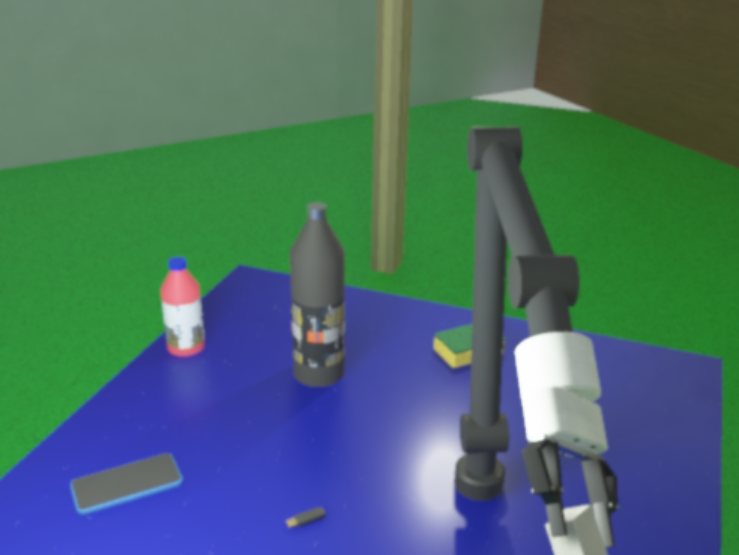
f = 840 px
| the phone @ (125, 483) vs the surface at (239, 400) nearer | The phone @ (125, 483) |
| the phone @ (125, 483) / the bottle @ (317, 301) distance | 39.7 centimeters |
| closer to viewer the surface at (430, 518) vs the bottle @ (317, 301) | The surface at (430, 518) |
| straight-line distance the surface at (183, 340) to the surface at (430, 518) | 56.6 centimeters |
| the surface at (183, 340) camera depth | 146.4 centimeters |
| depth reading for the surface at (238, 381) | 141.4 centimeters |
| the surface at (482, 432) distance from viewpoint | 113.0 centimeters |
